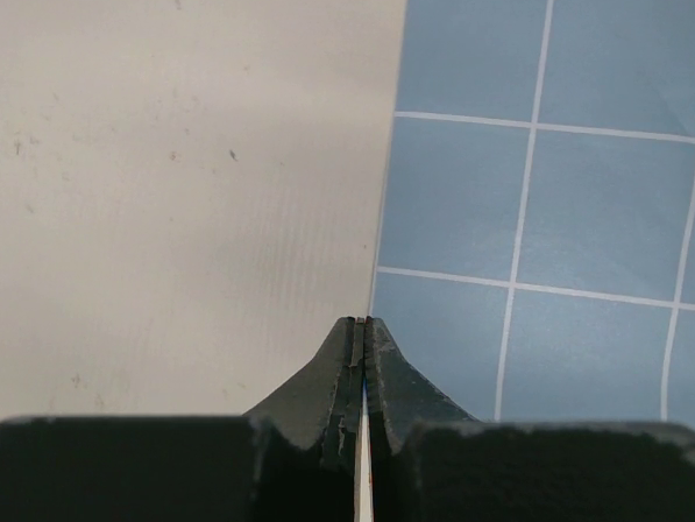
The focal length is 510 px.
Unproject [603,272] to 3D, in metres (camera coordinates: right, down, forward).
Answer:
(0.137, 0.005, 0.248)

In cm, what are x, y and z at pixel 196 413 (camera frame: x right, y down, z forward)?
(-8.7, 8.8, 29.2)

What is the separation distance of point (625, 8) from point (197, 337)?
11.54 inches

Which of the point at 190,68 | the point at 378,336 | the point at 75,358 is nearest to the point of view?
the point at 378,336

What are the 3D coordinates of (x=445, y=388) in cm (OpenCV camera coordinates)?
(5.6, 6.9, 26.6)

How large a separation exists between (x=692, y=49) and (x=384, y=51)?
15.8cm

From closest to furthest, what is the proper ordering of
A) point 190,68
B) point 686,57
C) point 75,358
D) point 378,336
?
point 378,336
point 686,57
point 190,68
point 75,358

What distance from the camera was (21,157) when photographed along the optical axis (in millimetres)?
304

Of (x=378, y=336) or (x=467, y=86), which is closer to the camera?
(x=378, y=336)

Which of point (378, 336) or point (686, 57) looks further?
point (686, 57)

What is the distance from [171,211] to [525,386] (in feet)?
0.73

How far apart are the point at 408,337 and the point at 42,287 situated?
0.736ft

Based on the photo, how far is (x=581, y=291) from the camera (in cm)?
25.1

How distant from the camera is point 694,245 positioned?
23.9 centimetres

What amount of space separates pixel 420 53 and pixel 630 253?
15.4 centimetres

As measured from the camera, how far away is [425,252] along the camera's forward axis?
0.872 feet

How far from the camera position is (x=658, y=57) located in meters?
0.24

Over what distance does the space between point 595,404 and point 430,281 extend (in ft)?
0.36

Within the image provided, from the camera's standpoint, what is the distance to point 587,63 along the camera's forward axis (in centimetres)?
24.5

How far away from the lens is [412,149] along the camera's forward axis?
26.4 centimetres

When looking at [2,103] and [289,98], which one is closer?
[289,98]

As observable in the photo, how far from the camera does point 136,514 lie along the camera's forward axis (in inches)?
1.05

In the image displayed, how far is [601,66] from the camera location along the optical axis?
243 mm
